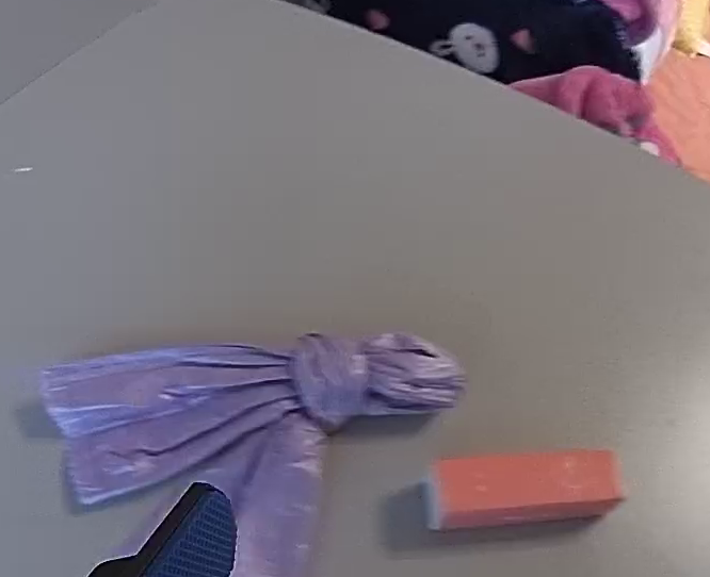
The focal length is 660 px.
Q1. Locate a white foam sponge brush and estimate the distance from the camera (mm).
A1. I don't see any white foam sponge brush in this image.

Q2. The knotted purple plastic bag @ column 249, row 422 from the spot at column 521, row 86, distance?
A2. They're about 359 mm apart.

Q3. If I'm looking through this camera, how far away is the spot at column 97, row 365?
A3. Looks like 224 mm.

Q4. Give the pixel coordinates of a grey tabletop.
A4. column 399, row 241

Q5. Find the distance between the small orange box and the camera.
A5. Approximately 200 mm.

